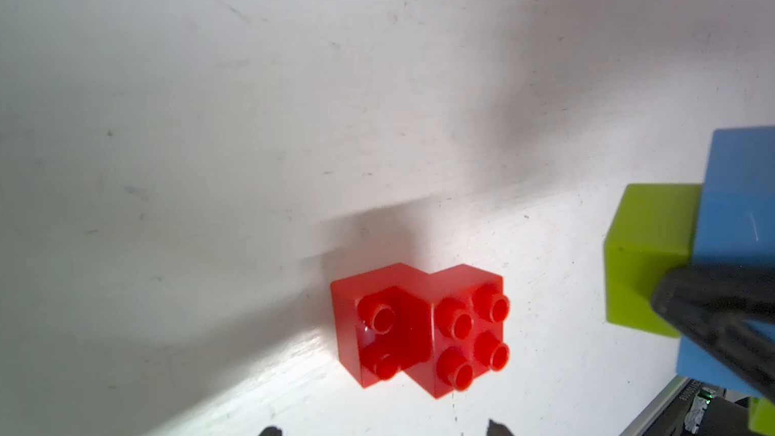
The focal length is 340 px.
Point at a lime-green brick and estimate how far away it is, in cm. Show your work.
Location: (653, 229)
Opposite edges: (635, 328), (658, 184)
Apparent span = sqrt((658 - 635)**2 + (328 - 184)**2) = 146 px
Actual span ~ 4.5 cm
Depth = focal length * actual span / apparent span = 340 * 4.5 / 146 = 10.5 cm
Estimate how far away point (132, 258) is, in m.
0.091
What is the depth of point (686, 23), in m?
0.223
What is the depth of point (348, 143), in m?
0.114
